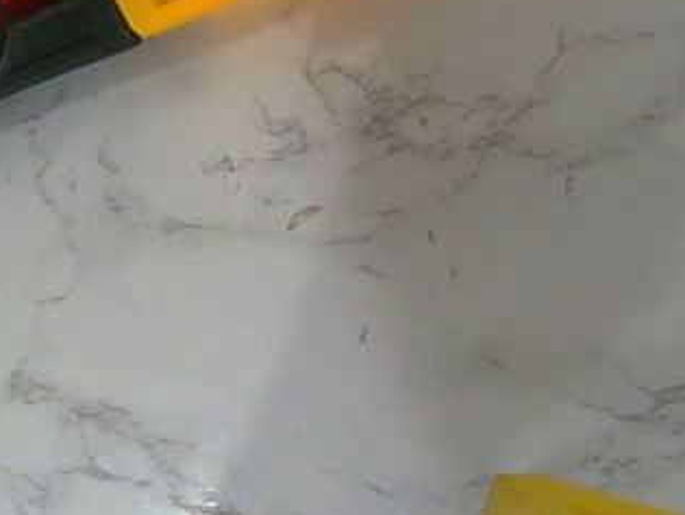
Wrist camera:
### Which one is more distant from the lens: the surface at (125, 111) or the surface at (479, 98)?
surface at (125, 111)

### What distance separates the surface at (125, 111) from the surface at (257, 394)? [mm]
141

### How far do you reckon the surface at (479, 98) is from the surface at (1, 490)? [mm]
242

### What is the true 3D distance from the surface at (125, 35) to the surface at (527, 124)? [mm]
158

